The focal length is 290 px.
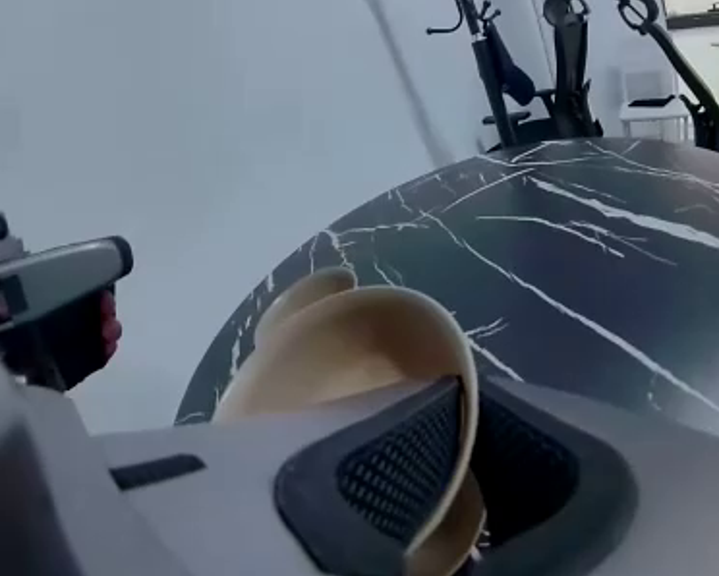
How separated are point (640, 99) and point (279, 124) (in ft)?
6.809

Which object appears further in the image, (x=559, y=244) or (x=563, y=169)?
(x=563, y=169)

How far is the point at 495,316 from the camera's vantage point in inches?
9.03

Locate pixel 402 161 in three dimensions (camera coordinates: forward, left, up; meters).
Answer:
(0.958, -0.135, 0.442)

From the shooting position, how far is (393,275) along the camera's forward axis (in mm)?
359

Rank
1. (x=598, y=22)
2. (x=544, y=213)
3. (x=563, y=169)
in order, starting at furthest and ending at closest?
(x=598, y=22) → (x=563, y=169) → (x=544, y=213)

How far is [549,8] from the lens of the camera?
0.660 m

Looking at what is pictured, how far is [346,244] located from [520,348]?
1.184 ft

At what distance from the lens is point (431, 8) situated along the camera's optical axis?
937 millimetres

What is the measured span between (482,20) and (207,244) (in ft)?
3.128

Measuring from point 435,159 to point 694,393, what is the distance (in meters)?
1.158

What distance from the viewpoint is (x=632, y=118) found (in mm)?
920

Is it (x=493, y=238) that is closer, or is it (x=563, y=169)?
(x=493, y=238)

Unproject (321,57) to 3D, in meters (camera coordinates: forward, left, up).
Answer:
(0.699, 0.153, 0.634)

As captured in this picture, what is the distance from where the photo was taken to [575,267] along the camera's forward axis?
8.35 inches

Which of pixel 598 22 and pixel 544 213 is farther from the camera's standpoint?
pixel 598 22

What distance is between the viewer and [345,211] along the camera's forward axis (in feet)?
2.720

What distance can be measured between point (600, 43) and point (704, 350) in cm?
217.2

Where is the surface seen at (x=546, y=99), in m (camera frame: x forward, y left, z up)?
(1.251, -1.054, 1.135)

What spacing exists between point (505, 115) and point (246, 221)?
0.807 metres

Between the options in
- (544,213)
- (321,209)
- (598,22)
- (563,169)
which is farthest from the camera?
(598,22)

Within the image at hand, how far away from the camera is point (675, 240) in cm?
15.5

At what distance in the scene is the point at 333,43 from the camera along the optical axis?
2.338ft
